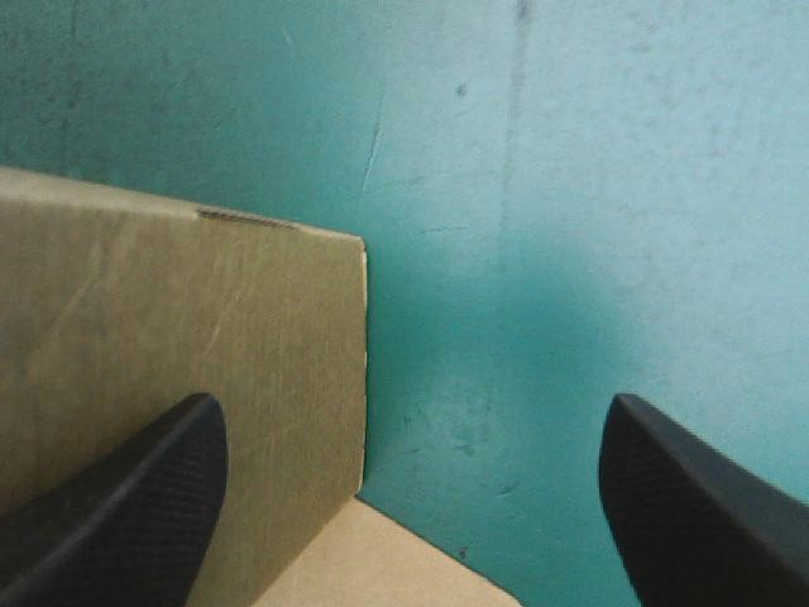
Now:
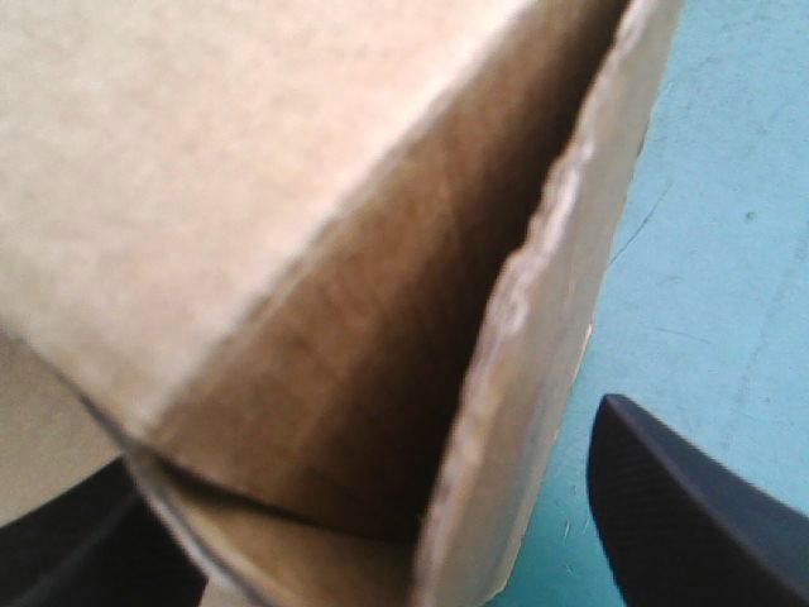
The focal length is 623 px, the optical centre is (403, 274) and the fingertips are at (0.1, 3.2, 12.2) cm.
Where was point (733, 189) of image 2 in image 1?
[439, 66]
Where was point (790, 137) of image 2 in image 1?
out of view
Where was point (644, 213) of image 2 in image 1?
[371, 124]
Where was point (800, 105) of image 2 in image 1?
out of view
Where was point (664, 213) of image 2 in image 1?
[388, 117]
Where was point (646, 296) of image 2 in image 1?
[403, 207]
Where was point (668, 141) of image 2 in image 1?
[366, 36]
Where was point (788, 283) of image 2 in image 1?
[512, 146]
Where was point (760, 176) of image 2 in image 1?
[459, 42]
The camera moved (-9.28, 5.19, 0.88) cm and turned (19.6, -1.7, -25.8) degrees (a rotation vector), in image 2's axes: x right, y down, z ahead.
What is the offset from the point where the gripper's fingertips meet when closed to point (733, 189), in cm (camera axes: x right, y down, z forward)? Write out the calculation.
Same point in image 1: (439, 66)
Lens distortion: small
With the camera's turn undone = (439, 66) rotated by (-19.6, 1.7, 25.8) degrees = (492, 318)
Disparity in x = 492 - 733 = -241 px
Pixels from centre = 492 - 403 = 89 px
Depth = (focal length · move right - pixels from centre · move ahead) / disparity = (623 · (-9.28) - 89 · 0.88) / (-241) = (-5781.44 - 78.32) / (-241) = -5859.76 / (-241) = 24.3 cm
Right of the camera ≈ 12.7 cm
Down from the camera ≈ -3.3 cm
Offset = (right, down, depth) - fingertips = (12.7, -3.3, 24.3) - (0.1, 3.2, 12.2) = (12.6, -6.5, 12.1) cm
Between the fingers? no
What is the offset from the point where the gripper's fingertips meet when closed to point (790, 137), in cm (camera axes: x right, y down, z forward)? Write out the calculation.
Same point in image 1: out of view, so can't triangulate
Depth by eye ≈ 25.1 cm
Right of the camera ≈ 15.4 cm
Down from the camera ≈ -5.4 cm
Offset = (right, down, depth) - fingertips = (15.4, -5.4, 25.1) - (0.1, 3.2, 12.2) = (15.3, -8.6, 12.9) cm
Between the fingers? no
